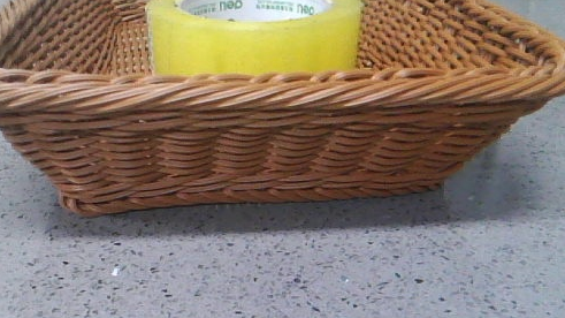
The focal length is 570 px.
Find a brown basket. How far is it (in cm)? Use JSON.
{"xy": [386, 149], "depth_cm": 22.5}
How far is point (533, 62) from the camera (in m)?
0.231
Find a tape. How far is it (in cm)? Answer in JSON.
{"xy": [206, 30], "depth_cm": 25.2}
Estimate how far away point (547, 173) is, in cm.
28.1
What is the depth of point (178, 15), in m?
0.266
